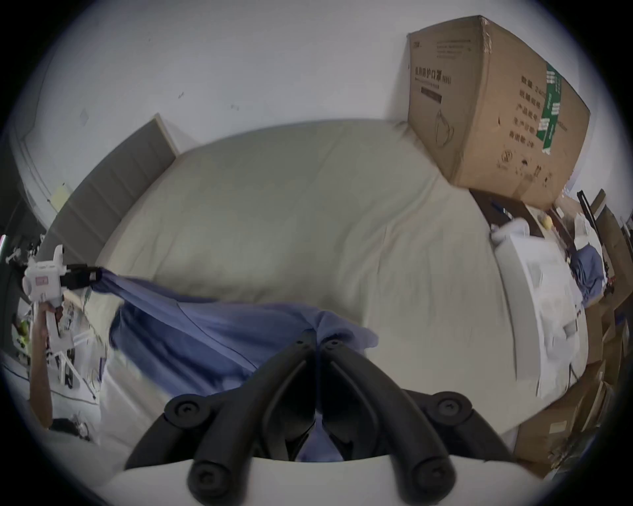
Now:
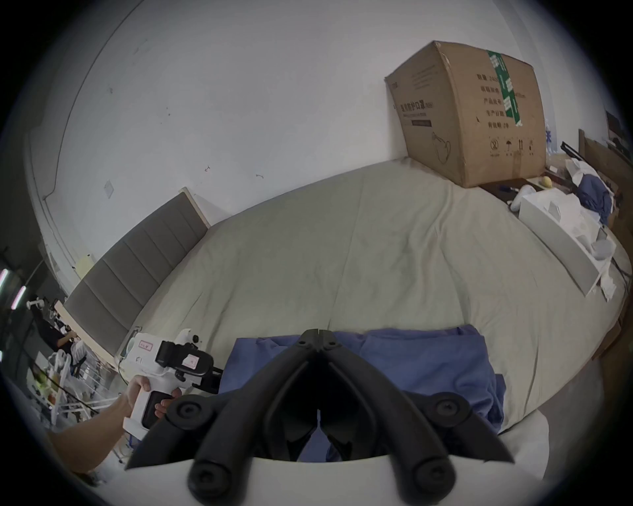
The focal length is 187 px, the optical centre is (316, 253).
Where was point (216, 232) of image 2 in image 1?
[181, 164]
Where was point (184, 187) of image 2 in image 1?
[156, 114]
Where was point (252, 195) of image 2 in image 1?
[225, 126]
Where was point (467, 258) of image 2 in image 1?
[403, 283]
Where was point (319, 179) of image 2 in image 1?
[300, 121]
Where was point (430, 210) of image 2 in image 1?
[394, 201]
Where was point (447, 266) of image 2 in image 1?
[375, 286]
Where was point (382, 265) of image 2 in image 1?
[306, 257]
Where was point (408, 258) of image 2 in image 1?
[336, 258]
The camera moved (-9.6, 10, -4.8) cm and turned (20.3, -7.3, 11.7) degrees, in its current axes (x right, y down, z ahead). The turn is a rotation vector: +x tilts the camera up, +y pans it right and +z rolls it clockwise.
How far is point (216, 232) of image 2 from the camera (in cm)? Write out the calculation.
Match in image 1: (181, 164)
Lens distortion: too large to triangulate
Depth ≈ 106.8 cm
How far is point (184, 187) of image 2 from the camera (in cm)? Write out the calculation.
Match in image 1: (156, 114)
Lens distortion: too large to triangulate
Depth ≈ 114.3 cm
